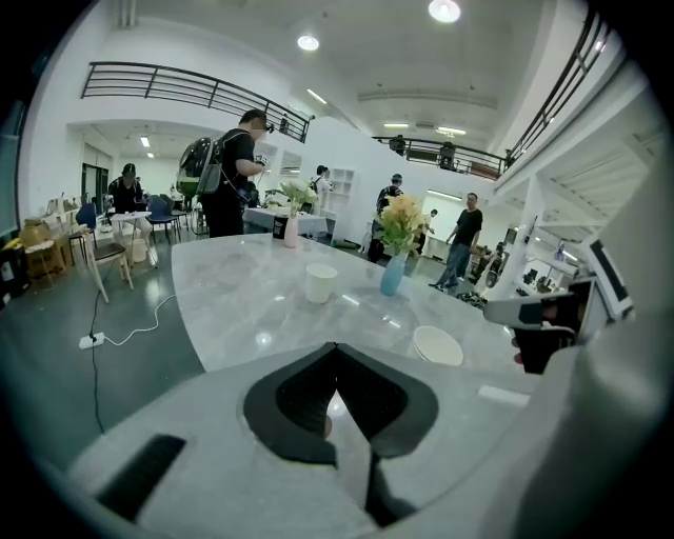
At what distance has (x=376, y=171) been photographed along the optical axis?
336.9 cm

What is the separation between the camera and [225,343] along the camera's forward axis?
20.2 centimetres

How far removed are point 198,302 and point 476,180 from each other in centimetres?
572.2

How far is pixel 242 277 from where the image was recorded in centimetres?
38.1

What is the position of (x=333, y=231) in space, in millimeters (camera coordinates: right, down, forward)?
(-91, -819, 3771)

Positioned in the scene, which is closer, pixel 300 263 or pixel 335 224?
pixel 300 263

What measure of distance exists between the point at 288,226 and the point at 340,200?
349.7cm

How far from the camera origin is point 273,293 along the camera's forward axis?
1.164 feet

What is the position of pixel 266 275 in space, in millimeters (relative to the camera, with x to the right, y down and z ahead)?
(-196, 29, 423)

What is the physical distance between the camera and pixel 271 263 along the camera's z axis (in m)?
0.496

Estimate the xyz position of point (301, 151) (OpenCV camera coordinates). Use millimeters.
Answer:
(-1085, -3510, 4225)

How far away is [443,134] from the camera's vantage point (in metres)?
3.704

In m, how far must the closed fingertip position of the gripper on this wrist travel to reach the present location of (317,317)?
0.215

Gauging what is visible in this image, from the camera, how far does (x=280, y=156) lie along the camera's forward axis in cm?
386.0

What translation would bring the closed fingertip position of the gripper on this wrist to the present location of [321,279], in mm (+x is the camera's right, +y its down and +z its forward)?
(-40, -24, 216)

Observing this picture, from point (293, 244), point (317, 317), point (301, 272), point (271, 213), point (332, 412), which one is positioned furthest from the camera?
point (271, 213)

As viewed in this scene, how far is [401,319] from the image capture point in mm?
361

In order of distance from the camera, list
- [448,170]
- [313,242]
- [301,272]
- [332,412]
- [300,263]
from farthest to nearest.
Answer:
[448,170]
[313,242]
[300,263]
[301,272]
[332,412]

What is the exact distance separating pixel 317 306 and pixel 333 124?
200.18 inches

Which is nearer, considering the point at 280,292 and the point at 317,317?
the point at 317,317

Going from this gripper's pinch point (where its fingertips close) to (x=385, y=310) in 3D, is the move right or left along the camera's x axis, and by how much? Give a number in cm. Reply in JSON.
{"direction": "right", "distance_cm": 11.6}

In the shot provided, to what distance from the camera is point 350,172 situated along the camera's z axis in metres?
3.578

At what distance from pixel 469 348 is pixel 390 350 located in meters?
0.216

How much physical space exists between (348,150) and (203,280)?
4.391 metres

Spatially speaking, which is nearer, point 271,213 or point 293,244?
point 293,244

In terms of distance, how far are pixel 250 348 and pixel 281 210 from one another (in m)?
1.770

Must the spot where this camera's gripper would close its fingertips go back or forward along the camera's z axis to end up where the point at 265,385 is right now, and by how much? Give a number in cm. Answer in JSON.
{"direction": "back", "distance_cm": 5.5}
